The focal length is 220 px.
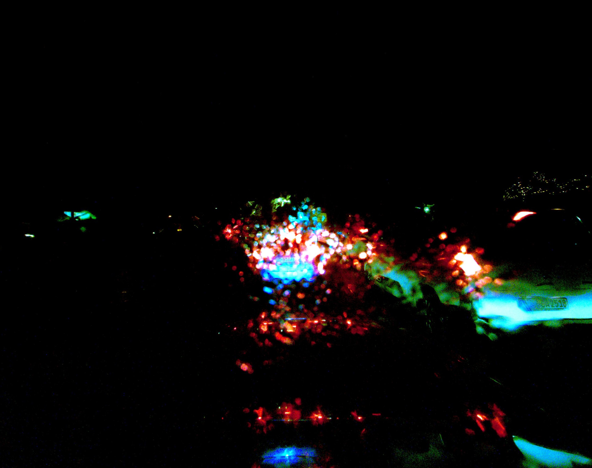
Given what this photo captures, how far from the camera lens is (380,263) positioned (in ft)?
17.2

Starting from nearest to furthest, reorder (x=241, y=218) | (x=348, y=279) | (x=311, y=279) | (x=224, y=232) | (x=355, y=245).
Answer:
(x=311, y=279)
(x=348, y=279)
(x=355, y=245)
(x=224, y=232)
(x=241, y=218)

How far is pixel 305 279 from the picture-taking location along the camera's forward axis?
18.6 feet

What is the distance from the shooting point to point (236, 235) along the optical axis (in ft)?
136

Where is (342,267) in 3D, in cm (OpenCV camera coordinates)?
(190, 154, 1003)

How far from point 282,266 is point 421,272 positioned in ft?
10.7

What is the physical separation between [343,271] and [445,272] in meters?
6.13

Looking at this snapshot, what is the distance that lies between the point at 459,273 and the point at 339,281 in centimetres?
467

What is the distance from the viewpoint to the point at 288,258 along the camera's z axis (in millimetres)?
5703

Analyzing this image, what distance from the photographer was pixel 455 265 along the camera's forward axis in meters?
2.73

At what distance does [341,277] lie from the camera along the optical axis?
25.2 feet

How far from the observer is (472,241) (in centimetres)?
272

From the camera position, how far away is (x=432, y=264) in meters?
3.18

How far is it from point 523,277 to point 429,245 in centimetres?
101

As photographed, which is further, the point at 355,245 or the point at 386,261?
the point at 355,245

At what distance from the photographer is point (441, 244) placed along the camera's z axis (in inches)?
117

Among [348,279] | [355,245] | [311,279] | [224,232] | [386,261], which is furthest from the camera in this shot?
[224,232]

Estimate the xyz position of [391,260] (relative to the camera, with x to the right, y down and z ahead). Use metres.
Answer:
(1.88, 0.56, 4.57)

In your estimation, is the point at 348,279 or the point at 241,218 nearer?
the point at 348,279

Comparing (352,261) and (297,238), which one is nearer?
(297,238)

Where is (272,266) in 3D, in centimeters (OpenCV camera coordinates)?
(-73, 87, 578)

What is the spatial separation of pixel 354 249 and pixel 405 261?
595cm

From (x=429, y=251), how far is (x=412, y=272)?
52 cm
